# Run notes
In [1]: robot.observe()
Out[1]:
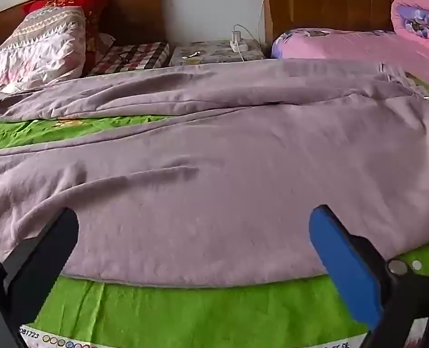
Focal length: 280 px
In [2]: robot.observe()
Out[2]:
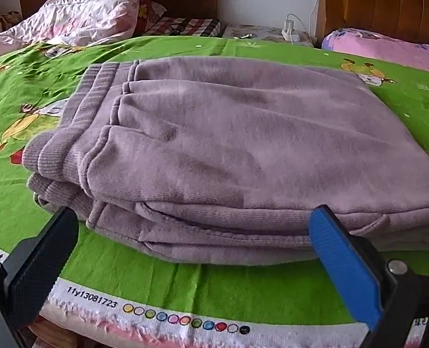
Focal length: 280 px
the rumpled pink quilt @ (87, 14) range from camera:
103.7 centimetres
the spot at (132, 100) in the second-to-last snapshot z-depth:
40.9 centimetres
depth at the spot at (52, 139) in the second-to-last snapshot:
35.8 centimetres
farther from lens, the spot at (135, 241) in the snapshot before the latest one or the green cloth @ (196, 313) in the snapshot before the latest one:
the spot at (135, 241) in the snapshot before the latest one
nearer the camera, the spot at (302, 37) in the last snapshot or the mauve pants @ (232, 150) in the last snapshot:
the mauve pants @ (232, 150) in the last snapshot
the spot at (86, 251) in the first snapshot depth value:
21.3 centimetres
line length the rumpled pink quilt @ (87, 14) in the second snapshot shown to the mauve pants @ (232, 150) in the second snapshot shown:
126.3 centimetres
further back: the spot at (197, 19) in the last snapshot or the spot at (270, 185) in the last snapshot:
the spot at (197, 19) in the last snapshot
